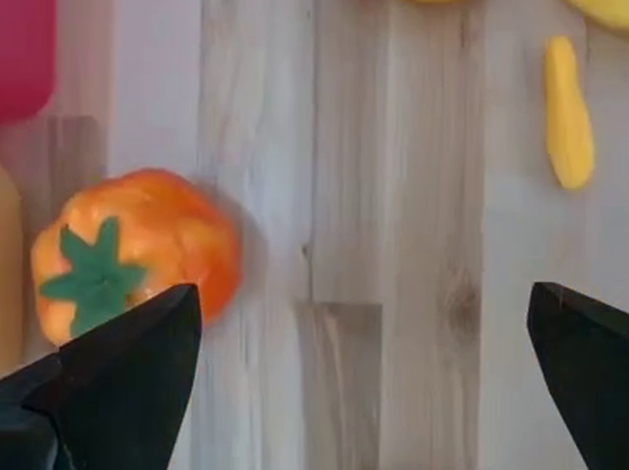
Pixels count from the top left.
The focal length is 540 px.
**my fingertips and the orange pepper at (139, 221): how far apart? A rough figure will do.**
11 centimeters.

